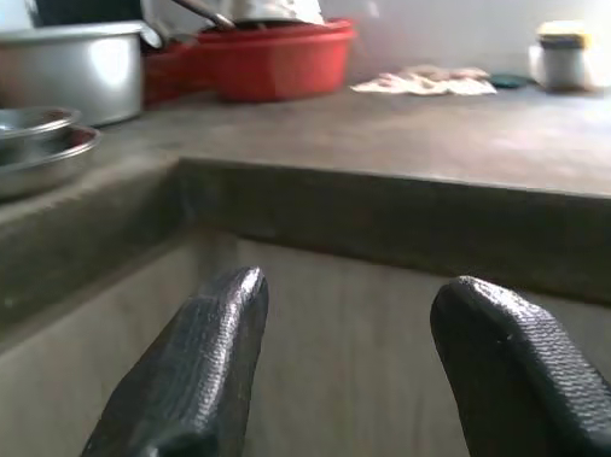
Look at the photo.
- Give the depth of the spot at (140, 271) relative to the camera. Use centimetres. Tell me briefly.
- Roughly 46.3 cm from the viewpoint.
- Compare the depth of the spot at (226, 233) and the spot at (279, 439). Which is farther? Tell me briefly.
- The spot at (279, 439), by depth.
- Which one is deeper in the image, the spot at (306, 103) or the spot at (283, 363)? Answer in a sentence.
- I'd go with the spot at (306, 103).
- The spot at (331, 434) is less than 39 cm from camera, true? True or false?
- False
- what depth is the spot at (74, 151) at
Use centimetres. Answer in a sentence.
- It's 40.2 cm away.
